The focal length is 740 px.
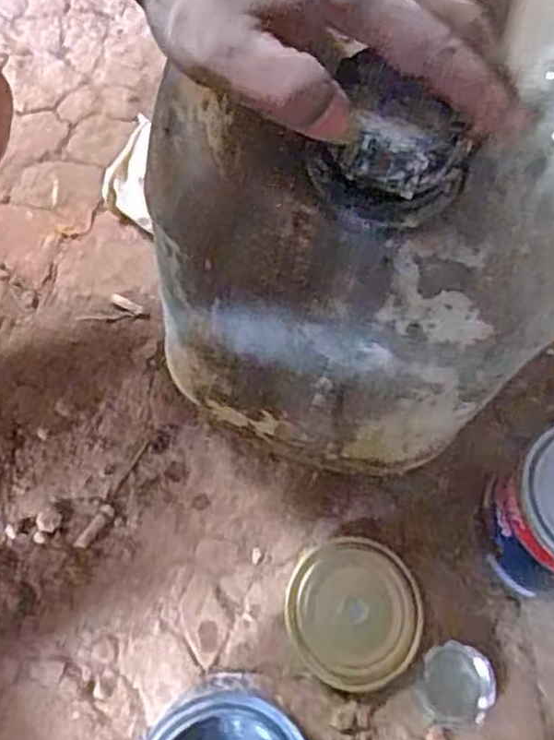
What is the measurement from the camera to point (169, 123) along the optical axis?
0.306 m

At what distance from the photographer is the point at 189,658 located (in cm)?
59.2

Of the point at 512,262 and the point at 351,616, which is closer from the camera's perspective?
the point at 512,262

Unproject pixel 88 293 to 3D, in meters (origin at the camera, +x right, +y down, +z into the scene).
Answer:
(-0.180, -0.074, 0.701)

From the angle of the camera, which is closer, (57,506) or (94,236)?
(57,506)

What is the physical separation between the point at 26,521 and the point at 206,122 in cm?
44.4

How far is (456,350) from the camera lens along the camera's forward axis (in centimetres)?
35.2

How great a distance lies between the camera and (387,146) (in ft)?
0.853

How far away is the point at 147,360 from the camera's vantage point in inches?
26.80

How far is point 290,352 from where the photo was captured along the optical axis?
1.333ft

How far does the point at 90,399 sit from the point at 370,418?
12.01 inches

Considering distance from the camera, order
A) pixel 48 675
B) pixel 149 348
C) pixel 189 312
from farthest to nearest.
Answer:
pixel 149 348 → pixel 48 675 → pixel 189 312

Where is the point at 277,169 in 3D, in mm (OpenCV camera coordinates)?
(0, -82, 293)

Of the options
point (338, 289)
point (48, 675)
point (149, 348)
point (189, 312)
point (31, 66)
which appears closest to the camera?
point (338, 289)

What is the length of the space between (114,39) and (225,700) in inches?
28.23

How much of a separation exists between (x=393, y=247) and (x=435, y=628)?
0.399m

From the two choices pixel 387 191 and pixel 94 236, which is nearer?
pixel 387 191

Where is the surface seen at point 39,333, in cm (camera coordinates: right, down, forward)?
(-22.1, -3.6, 69.1)

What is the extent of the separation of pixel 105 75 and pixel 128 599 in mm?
558

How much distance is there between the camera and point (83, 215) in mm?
723

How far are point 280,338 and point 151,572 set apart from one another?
0.986 feet

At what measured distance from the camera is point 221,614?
606 millimetres

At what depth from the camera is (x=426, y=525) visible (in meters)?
0.635
